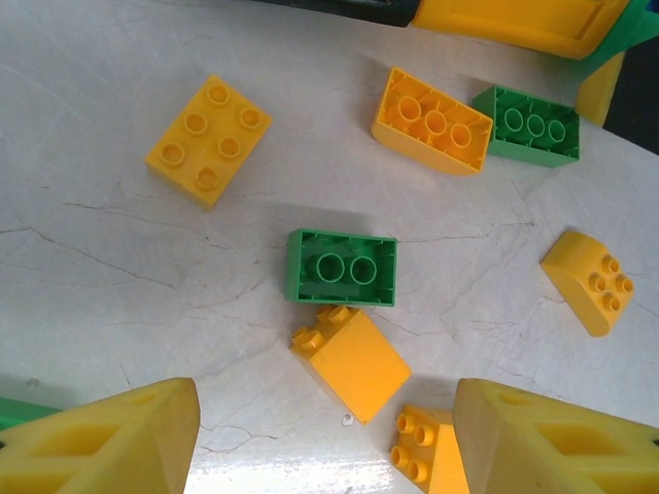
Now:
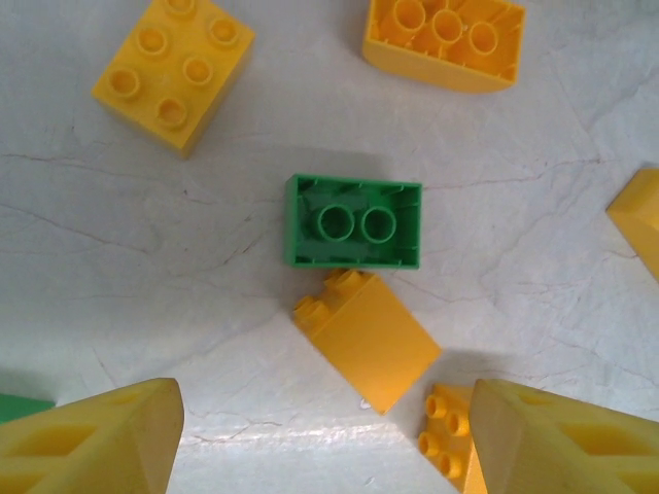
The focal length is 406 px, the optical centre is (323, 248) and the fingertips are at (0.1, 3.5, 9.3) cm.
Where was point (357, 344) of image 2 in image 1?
[346, 365]
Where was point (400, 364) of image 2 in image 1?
[379, 383]
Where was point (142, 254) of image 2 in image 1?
[169, 288]
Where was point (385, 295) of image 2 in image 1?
[369, 327]
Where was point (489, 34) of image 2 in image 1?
[465, 133]
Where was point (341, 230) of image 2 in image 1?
[332, 273]
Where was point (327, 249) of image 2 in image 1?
[322, 289]
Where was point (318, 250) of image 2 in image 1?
[315, 289]
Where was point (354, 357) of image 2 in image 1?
[343, 377]
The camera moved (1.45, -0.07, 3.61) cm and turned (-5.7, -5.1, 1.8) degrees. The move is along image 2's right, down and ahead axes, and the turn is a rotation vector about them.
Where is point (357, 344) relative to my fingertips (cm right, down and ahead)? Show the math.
In image 1: (346, 365)
Lens distortion: small
With the camera's turn undone = (346, 365) rotated by (5.7, 5.1, -1.8) degrees = (385, 322)
Disparity in x = 385 - 357 = 28 px
Pixels from centre = 385 - 323 = 62 px
Depth = (focal length * move right - pixels from centre * move ahead) / disparity = (406 * 1.45 - 62 * 3.61) / 28 = (588.7 - 223.82) / 28 = 364.88 / 28 = 13.0 cm
Right of the camera = (x - centre x) * depth / focal length = (357 - 323) * 13.0 / 406 = 1.1 cm
Down from the camera = (y - centre y) * depth / focal length = (344 - 248) * 13.0 / 406 = 3.1 cm
From the fingertips = (right, down, depth) - fingertips = (1.1, 3.1, 13.0) - (0.1, 3.5, 9.3) = (1.0, -0.4, 3.7) cm
Between the fingers? no
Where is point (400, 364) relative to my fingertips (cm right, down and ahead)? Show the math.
In image 1: (379, 383)
Lens distortion: small
With the camera's turn undone = (379, 383) rotated by (5.7, 5.1, -1.8) degrees = (418, 339)
Disparity in y = 339 - 364 = -25 px
Pixels from centre = 339 - 248 = 91 px
Depth = (focal length * move down - pixels from centre * move ahead) / disparity = (406 * (-0.07) - 91 * 3.61) / (-25) = (-28.42 - 328.51) / (-25) = -356.93 / (-25) = 14.3 cm
Right of the camera = (x - centre x) * depth / focal length = (400 - 323) * 14.3 / 406 = 2.7 cm
Down from the camera = (y - centre y) * depth / focal length = (364 - 248) * 14.3 / 406 = 4.1 cm
From the fingertips = (right, down, depth) - fingertips = (2.7, 4.1, 14.3) - (0.1, 3.5, 9.3) = (2.6, 0.6, 5.0) cm
Between the fingers? no
